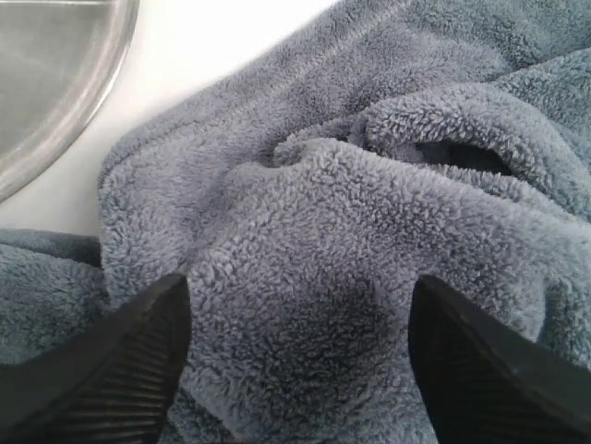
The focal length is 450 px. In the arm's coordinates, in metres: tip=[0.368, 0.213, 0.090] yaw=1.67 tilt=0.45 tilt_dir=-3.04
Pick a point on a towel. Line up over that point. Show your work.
Towel: at (407, 141)
Spot straight below the gripper: (299, 322)
Error right in the image ≈ 0.041 m
Error up in the image ≈ 0.063 m
Image right, in the arm's axes = (cos(yaw), sin(yaw)) = (cos(1.67), sin(1.67)) = (-0.099, 0.995)
Image up, in the arm's axes = (-sin(yaw), cos(yaw)) = (-0.995, -0.099)
Move = error right × image right + error up × image up = 0.041 × (-0.099, 0.995) + 0.063 × (-0.995, -0.099) = (-0.067, 0.035) m
New position = tip + move = (0.368, 0.213) + (-0.067, 0.035) = (0.301, 0.248) m
Length of the move = √((-0.067)² + 0.035²) = 0.076 m
Lined up before the move (within 0.02 m)? 0.076 ≥ 0.02, so no
